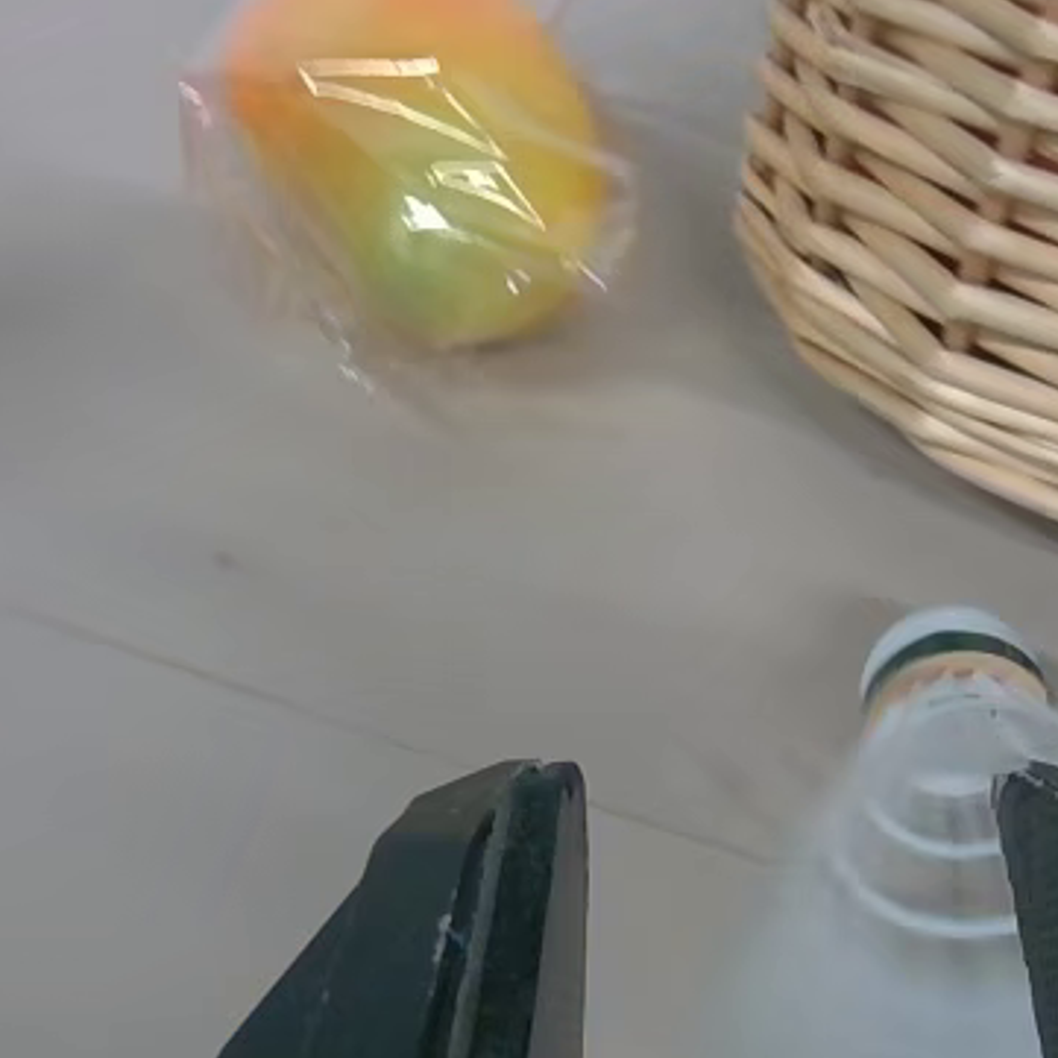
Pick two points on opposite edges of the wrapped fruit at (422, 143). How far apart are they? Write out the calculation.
Actual size: about 8.1 cm
Opposite edges: (256, 268), (554, 45)
Apparent size = sqrt((554 - 256)^2 + (268 - 45)^2) = 372 px
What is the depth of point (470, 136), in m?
0.206
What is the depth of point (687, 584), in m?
0.193
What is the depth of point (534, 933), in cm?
7.2
